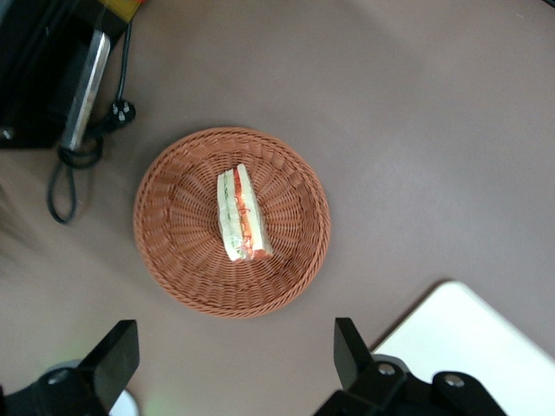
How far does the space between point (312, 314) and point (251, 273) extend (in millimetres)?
133

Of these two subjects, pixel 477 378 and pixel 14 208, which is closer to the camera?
pixel 14 208

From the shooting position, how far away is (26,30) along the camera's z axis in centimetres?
36.2

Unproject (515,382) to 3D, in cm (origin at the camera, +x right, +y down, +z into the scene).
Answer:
(42.6, 30.8, 60.5)

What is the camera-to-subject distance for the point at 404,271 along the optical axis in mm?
572

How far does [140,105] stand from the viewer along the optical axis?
52.2cm

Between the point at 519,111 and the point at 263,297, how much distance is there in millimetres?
494

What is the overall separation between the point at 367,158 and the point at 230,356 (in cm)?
42.3

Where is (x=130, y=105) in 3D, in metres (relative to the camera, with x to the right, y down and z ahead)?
(-0.226, -0.162, 0.505)

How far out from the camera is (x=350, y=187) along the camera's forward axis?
0.54m

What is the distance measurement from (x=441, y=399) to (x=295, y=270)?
44.3 cm

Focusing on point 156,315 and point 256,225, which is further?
point 156,315

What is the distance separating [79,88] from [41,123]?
9.5cm

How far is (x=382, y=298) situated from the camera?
1.911 ft

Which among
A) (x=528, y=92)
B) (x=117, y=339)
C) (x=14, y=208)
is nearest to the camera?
(x=117, y=339)

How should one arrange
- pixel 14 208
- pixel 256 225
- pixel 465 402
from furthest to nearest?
pixel 14 208, pixel 256 225, pixel 465 402

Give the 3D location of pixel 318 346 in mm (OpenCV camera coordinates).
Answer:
(69, 240, 602)

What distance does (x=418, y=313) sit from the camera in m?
0.58

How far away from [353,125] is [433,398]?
472mm

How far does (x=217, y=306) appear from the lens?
21.04 inches

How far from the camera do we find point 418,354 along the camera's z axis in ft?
1.96

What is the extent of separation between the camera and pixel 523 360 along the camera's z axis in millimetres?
596

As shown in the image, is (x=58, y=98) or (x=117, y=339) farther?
(x=58, y=98)
